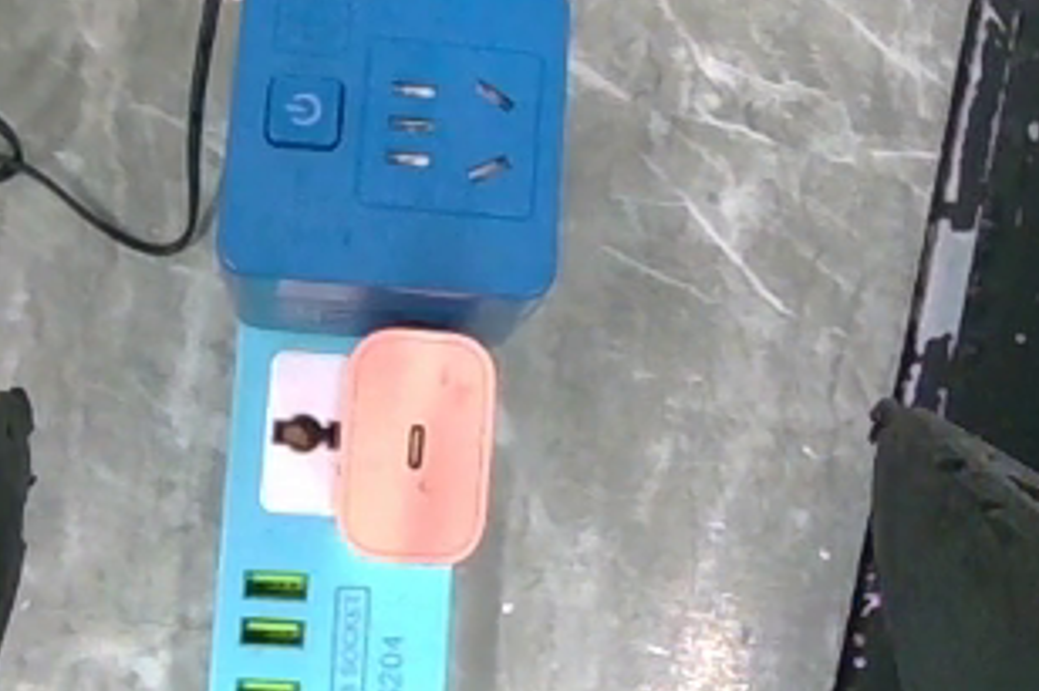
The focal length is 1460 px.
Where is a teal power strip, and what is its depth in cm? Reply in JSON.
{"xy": [325, 615], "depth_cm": 30.2}
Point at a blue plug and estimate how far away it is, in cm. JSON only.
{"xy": [406, 62], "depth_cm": 25.9}
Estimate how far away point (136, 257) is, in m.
0.337
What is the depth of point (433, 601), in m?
0.305
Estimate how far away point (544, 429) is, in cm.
34.5
